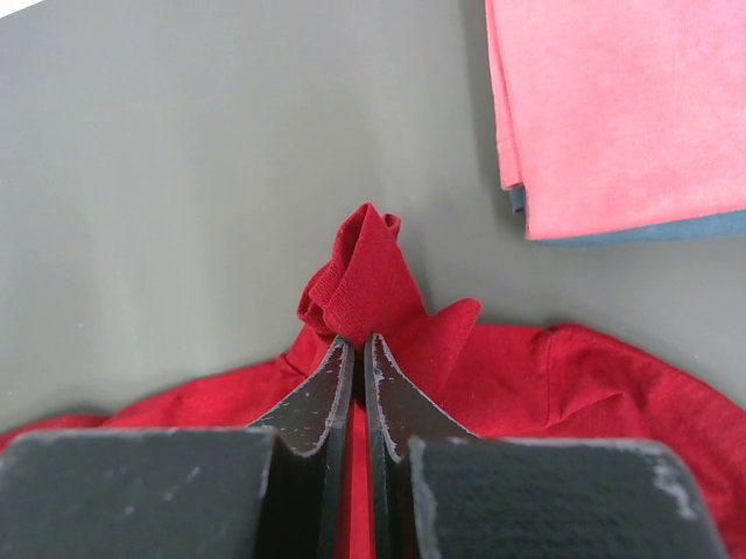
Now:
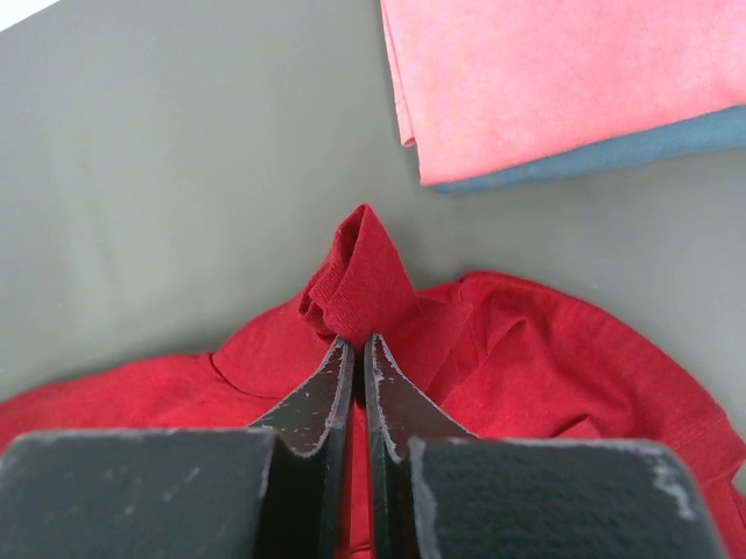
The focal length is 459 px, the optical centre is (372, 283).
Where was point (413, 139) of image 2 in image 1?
[520, 184]
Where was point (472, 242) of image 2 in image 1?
[561, 296]
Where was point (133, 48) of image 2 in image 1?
[180, 42]
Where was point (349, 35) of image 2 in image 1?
[432, 51]
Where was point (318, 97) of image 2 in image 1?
[394, 117]
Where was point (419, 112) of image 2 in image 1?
[532, 157]
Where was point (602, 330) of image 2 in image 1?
[707, 408]
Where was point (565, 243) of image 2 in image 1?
[666, 306]
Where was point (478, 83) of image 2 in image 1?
[605, 131]
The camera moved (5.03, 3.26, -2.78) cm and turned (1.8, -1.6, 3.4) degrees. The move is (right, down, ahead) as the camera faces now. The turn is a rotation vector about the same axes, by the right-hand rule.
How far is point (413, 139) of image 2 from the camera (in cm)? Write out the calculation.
In image 1: (520, 184)
Lens distortion: small
Corrected for the turn = (520, 184) rotated by (-1.8, 1.6, -3.4) degrees = (527, 189)
Parallax in x = 527 - 413 = 114 px
Pixels from centre = 527 - 372 = 155 px
Depth = (focal length * move right - pixels from centre * move ahead) / parallax = (459 * 5.03 - 155 * (-2.78)) / 114 = (2308.77 - (-430.9)) / 114 = 2739.67 / 114 = 24.0 cm
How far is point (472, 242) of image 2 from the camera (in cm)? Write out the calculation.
In image 1: (561, 296)
Lens distortion: small
Corrected for the turn = (561, 296) rotated by (-1.8, 1.6, -3.4) degrees = (577, 299)
Parallax in x = 577 - 472 = 105 px
Pixels from centre = 577 - 372 = 205 px
Depth = (focal length * move right - pixels from centre * move ahead) / parallax = (459 * 5.03 - 205 * (-2.78)) / 105 = (2308.77 - (-569.9)) / 105 = 2878.67 / 105 = 27.4 cm
